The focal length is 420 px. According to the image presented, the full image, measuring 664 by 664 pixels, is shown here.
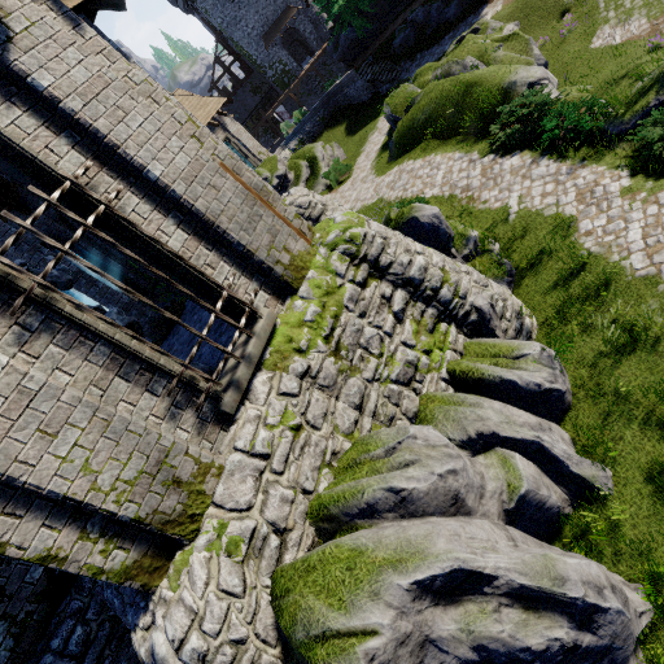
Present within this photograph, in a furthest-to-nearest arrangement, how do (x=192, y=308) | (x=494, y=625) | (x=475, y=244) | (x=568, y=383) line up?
(x=192, y=308), (x=475, y=244), (x=568, y=383), (x=494, y=625)

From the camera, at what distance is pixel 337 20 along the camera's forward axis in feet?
120

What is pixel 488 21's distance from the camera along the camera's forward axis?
895 inches

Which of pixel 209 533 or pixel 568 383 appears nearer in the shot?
pixel 209 533

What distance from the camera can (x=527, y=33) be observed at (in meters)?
21.8

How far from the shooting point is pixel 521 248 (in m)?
11.0

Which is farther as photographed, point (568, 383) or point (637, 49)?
point (637, 49)

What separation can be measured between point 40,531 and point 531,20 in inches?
1156

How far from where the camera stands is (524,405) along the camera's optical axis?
300 inches

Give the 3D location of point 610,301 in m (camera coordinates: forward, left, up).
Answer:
(8.44, -5.79, 0.64)

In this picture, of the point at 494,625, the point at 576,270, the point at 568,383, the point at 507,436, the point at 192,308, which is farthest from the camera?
the point at 192,308

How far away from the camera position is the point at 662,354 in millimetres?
7236

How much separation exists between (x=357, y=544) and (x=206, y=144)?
611 centimetres

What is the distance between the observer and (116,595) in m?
5.63

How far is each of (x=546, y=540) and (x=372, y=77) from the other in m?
33.3

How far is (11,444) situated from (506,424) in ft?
21.3

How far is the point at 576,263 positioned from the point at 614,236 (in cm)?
102

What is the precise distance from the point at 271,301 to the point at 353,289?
1.43 metres

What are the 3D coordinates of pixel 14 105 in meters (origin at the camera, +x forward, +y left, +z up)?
(4.91, 3.72, 2.66)

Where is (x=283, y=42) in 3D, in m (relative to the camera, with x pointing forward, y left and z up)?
(49.64, 5.86, 35.31)

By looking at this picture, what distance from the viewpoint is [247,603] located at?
4.63 metres

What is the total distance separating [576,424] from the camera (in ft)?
23.9

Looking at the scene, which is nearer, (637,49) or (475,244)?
(475,244)
